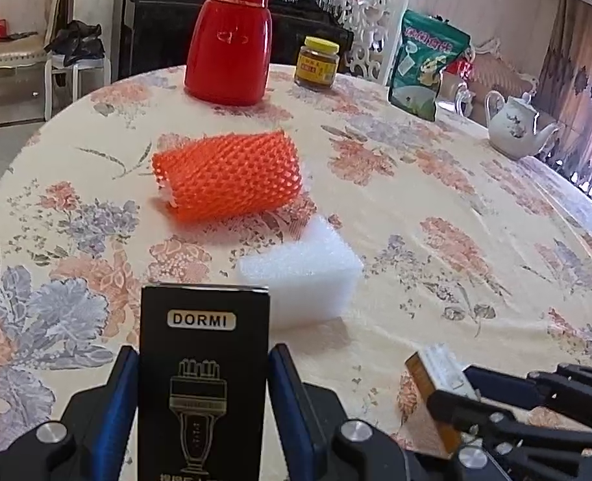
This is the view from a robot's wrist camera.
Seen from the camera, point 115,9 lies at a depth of 199 cm.
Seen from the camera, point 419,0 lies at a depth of 338 cm.
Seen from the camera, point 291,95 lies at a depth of 75 cm.
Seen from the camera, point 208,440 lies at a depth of 10 cm.
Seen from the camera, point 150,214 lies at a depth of 33 cm.
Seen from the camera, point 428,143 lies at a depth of 75 cm.
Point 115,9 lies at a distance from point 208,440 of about 262 cm.
